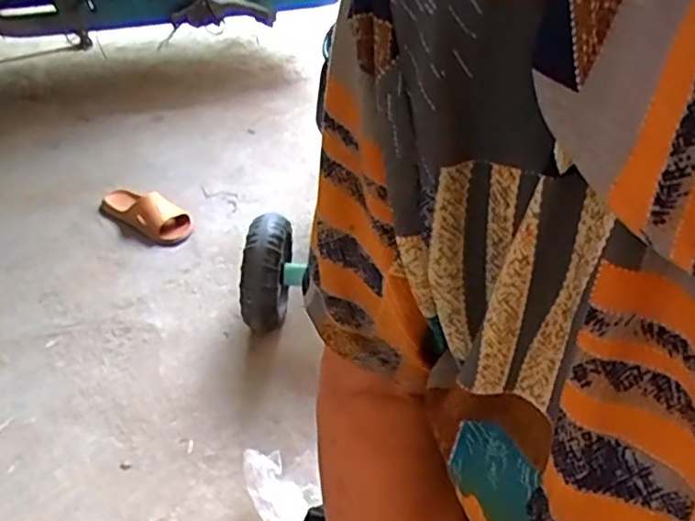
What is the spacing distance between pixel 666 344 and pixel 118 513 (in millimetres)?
782

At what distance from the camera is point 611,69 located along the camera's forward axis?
0.568ft

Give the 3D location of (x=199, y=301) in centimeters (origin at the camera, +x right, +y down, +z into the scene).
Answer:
(-26.6, 7.3, 114.0)

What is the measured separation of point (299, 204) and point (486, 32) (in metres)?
1.305

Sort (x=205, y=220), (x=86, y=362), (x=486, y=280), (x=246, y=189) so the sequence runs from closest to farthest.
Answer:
(x=486, y=280) < (x=86, y=362) < (x=205, y=220) < (x=246, y=189)

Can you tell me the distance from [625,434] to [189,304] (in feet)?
3.276

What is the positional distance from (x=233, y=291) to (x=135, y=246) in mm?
291

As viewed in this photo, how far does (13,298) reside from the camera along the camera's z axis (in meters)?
1.166

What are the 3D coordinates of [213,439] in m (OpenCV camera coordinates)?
(-0.191, 0.255, 0.901)

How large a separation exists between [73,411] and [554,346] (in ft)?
2.874

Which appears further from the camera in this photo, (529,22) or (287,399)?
(287,399)

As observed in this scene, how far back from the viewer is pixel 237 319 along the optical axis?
1.092 metres

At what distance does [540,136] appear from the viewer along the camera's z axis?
203 mm

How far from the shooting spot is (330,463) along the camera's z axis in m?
0.323

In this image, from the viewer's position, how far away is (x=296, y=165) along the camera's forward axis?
1.599 m

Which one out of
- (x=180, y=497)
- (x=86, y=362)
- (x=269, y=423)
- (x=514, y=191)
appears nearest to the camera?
(x=514, y=191)

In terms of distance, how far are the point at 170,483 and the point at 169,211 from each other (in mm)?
681

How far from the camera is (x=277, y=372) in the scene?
1.000 meters

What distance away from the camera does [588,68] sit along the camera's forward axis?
17.8 centimetres

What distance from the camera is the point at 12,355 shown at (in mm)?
1055

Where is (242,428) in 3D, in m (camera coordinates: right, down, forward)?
(-0.152, 0.243, 0.916)

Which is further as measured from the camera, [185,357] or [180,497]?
[185,357]
